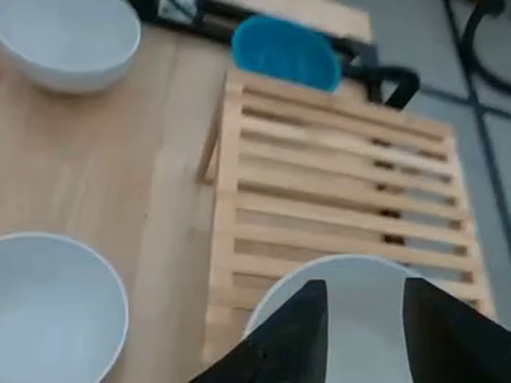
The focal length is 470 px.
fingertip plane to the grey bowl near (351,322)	19.8 centimetres.
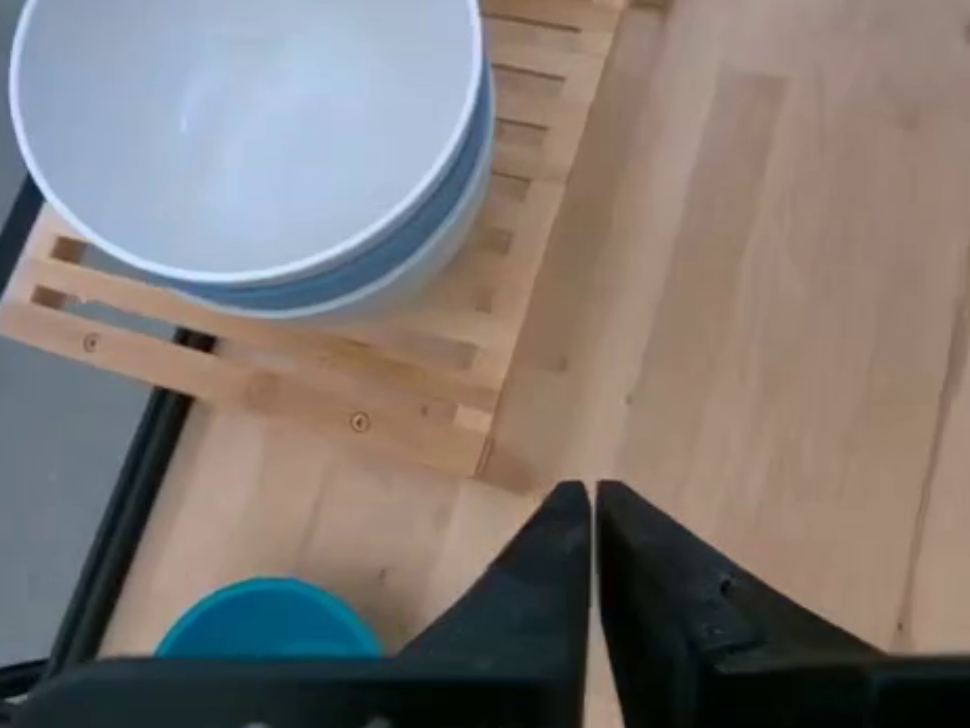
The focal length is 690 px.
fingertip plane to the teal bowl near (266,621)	24.1 centimetres.
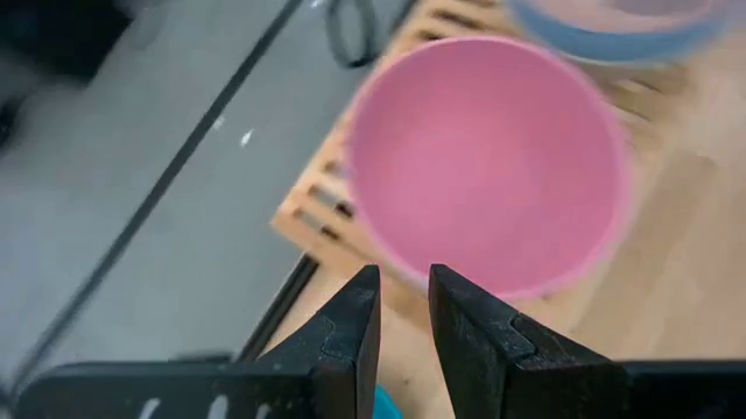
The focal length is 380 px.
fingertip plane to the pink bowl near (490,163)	13.7 centimetres.
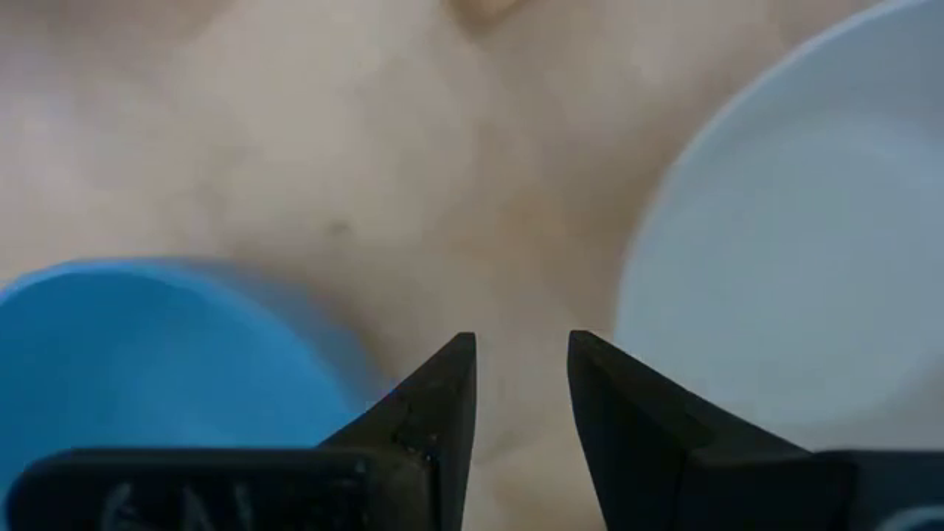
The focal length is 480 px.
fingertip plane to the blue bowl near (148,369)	8.0 centimetres.
